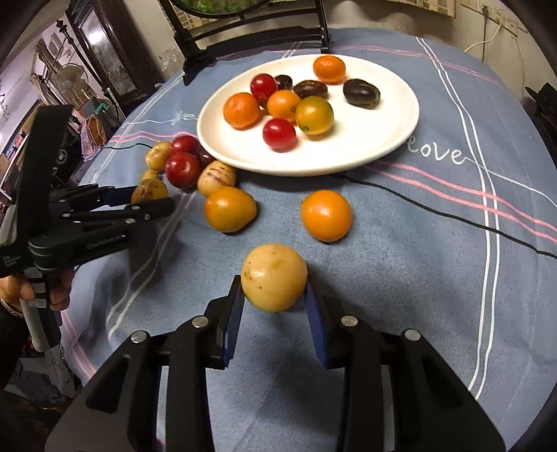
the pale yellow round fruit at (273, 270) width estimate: 3.4 cm.
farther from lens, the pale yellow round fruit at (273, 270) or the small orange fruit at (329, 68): The small orange fruit.
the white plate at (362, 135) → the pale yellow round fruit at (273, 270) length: 16.3 cm.
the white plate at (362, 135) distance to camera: 18.5 cm.
